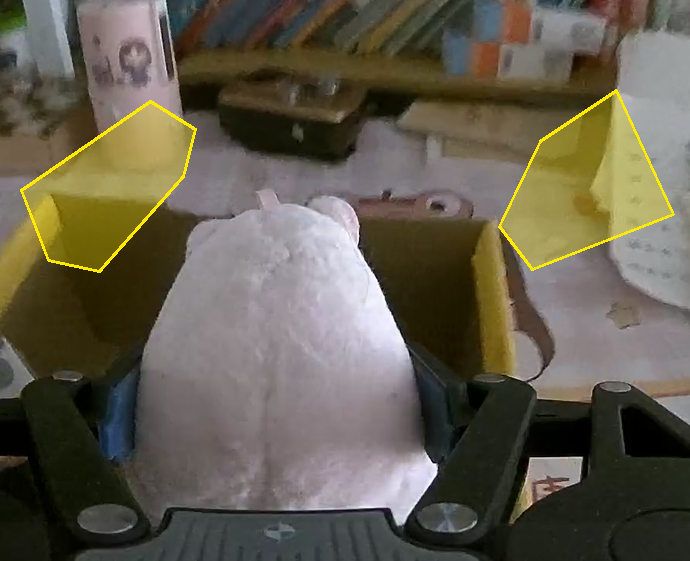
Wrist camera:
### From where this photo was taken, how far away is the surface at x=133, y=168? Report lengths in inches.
roughly 20.1 inches

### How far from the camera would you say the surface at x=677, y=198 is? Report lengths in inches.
roughly 16.5 inches

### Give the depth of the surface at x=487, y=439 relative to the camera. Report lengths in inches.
roughly 3.1 inches

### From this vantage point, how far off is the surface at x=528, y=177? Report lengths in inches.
roughly 20.2 inches

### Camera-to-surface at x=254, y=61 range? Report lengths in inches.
roughly 24.5 inches

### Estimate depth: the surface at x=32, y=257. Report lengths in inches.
roughly 10.6 inches

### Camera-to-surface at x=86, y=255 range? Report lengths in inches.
roughly 12.1 inches

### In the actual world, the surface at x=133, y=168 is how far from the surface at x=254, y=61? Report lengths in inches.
roughly 8.2 inches

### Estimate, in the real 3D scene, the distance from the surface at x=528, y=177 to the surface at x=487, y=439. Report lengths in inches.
roughly 18.7 inches

